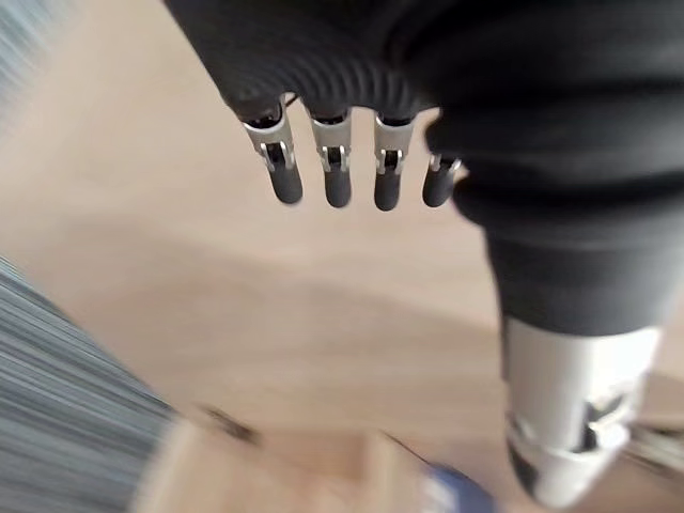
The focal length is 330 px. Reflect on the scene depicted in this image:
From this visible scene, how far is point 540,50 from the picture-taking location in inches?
1.69

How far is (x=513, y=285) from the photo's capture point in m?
0.071

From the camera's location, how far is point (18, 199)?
0.361m

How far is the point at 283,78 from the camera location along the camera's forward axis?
0.243ft

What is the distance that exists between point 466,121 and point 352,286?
0.317 m

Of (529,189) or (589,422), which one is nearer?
(529,189)

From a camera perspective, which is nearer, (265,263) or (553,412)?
(553,412)

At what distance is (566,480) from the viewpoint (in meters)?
0.094

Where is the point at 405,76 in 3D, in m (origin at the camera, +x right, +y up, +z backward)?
(0.010, 0.037, -0.062)

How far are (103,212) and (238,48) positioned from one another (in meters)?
0.386

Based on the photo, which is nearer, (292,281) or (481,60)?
(481,60)

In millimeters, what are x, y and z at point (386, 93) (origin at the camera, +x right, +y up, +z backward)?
(8, 40, -73)

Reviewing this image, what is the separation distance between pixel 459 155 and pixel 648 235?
3.2 cm

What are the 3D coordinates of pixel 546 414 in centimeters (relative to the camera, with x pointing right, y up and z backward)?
(5.0, -3.5, -8.6)

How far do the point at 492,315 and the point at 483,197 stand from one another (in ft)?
1.089

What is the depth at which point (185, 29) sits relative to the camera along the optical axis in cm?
6.7

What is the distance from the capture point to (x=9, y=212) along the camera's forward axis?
1.238 ft

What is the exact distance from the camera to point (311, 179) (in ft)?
0.946

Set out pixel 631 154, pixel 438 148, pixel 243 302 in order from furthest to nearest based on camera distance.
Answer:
pixel 243 302 → pixel 438 148 → pixel 631 154

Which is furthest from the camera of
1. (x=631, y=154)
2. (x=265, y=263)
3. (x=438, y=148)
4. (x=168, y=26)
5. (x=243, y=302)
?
(x=243, y=302)

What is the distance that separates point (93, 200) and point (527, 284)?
0.428 m

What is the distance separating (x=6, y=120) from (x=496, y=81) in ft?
1.345

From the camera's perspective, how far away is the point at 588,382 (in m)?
0.074
